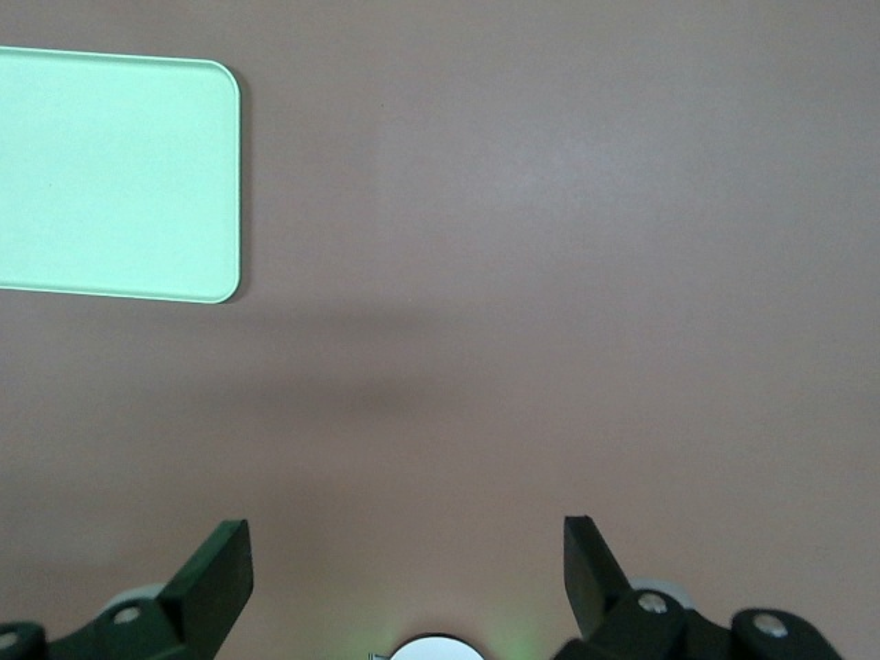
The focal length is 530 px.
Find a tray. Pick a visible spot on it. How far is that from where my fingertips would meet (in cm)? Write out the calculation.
Where the fingertips would meet: at (408, 525), depth ≈ 16.4 cm
Tray: at (110, 172), depth ≈ 60.1 cm
Forward = object depth - fingertip depth = 60.1 - 16.4 = 43.7 cm
Right of the fingertips ≈ -36.9 cm
Down from the fingertips ≈ -24.2 cm
Distance = √(forward² + right² + down²) = √(43.7² + (-36.9)² + (-24.2)²) = 62.1 cm
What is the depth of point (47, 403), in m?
0.659
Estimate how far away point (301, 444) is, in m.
0.653
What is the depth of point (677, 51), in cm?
55.4
